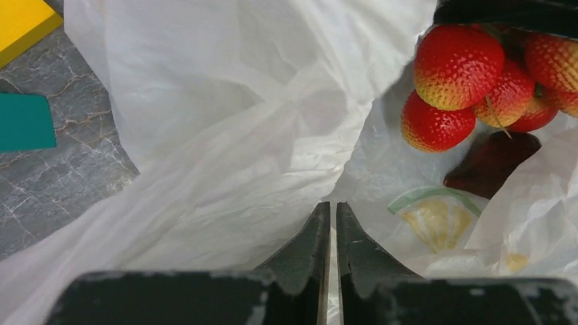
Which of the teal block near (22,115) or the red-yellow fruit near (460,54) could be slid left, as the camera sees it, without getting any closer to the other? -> The teal block
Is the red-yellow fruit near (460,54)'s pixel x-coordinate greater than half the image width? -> Yes
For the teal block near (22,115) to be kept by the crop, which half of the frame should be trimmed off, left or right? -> Right
